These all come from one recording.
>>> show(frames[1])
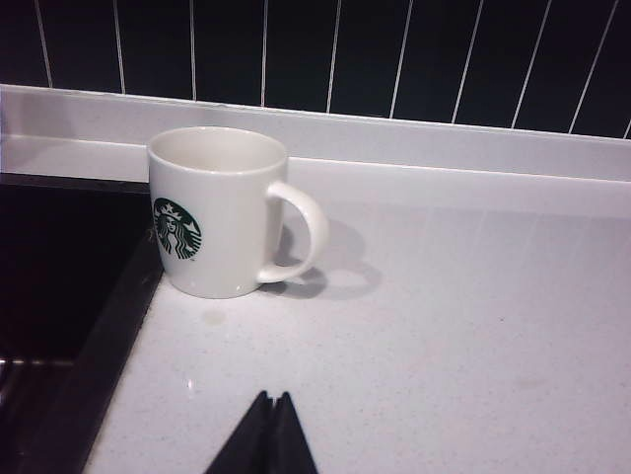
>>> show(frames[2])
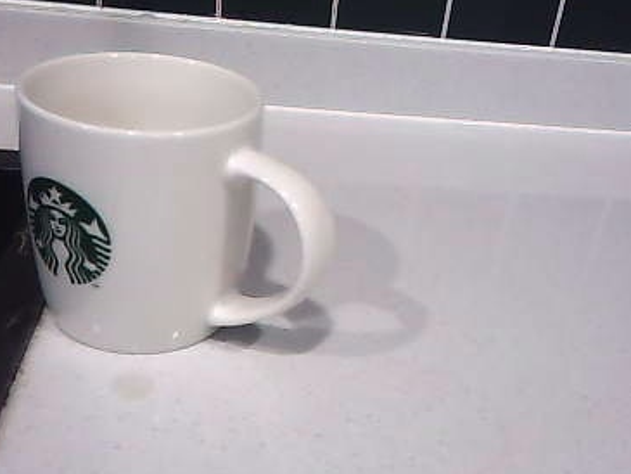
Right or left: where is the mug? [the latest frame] left
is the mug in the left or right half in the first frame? left
